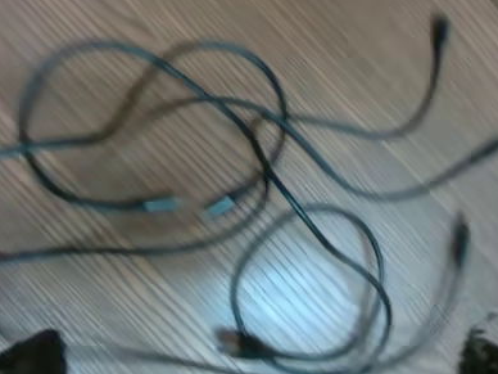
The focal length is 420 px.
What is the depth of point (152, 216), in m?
0.324
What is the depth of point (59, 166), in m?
0.315
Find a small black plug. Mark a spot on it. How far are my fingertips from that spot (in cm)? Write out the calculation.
Where the fingertips would meet: pixel (262, 355), depth ~ 9.5 cm
Small black plug: pixel (241, 346), depth ~ 33.0 cm
Ahead = object depth - fingertip depth = 33.0 - 9.5 = 23.5 cm
Right of the fingertips ~ -1.9 cm
Down from the fingertips ~ 7.6 cm
Total distance = sqrt(ahead**2 + right**2 + down**2) = sqrt(23.5**2 + (-1.9)**2 + 7.6**2) = 24.8 cm
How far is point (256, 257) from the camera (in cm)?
33.5
